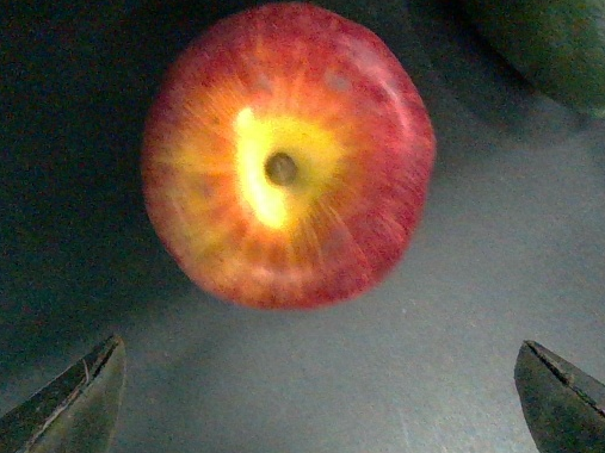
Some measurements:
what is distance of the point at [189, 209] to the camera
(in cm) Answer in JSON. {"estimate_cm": 10.6}
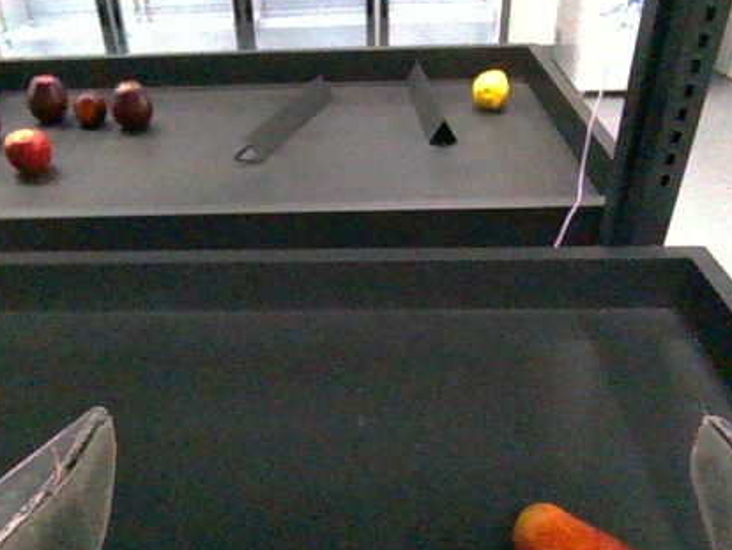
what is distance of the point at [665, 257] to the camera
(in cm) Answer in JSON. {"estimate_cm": 79.3}
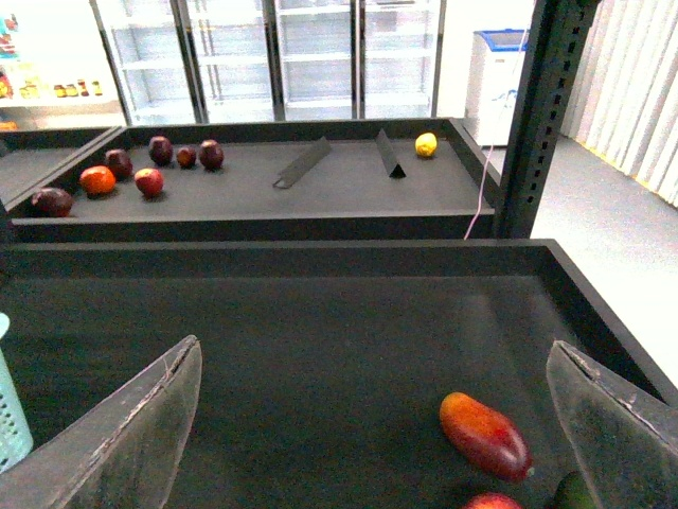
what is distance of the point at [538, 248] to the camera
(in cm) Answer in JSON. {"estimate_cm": 78.4}
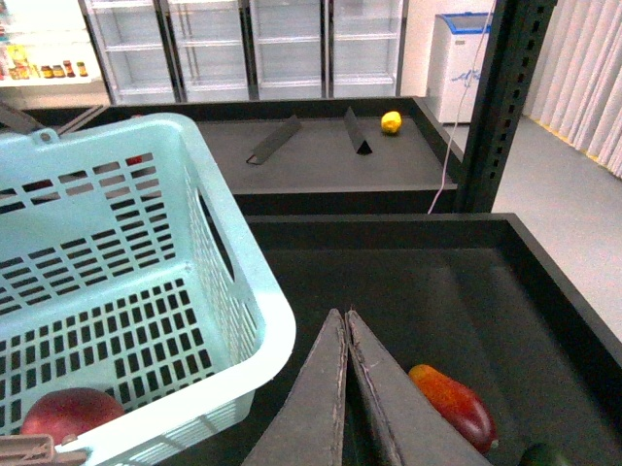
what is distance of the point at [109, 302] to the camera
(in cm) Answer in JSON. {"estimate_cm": 45.1}
